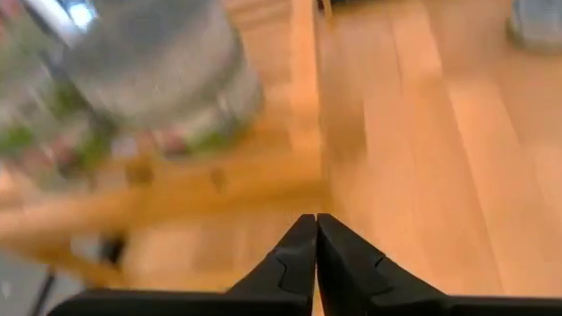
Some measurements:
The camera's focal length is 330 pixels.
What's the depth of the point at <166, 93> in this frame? Approximately 15.8cm.
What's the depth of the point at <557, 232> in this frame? Approximately 24.8cm.
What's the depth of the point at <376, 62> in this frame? Approximately 42.9cm.
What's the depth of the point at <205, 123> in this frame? Approximately 17.3cm.
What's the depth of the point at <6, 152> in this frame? Approximately 18.9cm.
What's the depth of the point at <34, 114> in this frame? Approximately 18.1cm.
